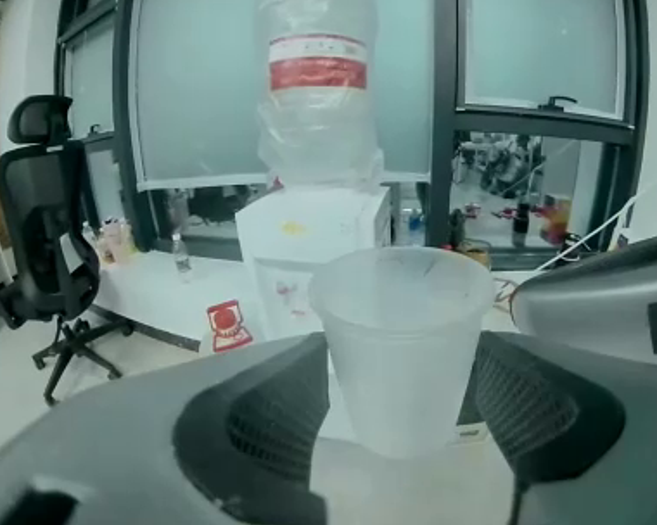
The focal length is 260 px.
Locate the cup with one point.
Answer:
(400, 349)

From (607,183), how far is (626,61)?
0.605 meters

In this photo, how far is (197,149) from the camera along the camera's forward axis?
48.07 inches

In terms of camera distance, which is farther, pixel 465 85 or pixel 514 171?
pixel 514 171

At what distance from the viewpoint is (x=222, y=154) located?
1194mm

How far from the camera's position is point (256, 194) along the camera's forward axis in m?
1.282

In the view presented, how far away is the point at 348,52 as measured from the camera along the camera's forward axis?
392mm

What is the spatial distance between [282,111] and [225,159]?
0.878 meters

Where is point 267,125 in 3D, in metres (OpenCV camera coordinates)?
(-0.131, -0.260, 0.475)

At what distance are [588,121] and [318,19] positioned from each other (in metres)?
1.084

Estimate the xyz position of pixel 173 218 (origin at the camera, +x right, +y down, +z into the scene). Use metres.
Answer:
(-0.981, -0.239, 1.612)

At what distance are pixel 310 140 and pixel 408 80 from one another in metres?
0.634

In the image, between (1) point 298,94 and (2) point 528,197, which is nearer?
(1) point 298,94

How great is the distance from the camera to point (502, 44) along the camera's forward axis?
1.992 ft

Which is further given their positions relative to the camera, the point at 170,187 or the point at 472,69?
the point at 170,187

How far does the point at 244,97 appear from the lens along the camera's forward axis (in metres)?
1.029

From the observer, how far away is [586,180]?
0.901 metres

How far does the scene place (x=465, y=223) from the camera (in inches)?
51.41
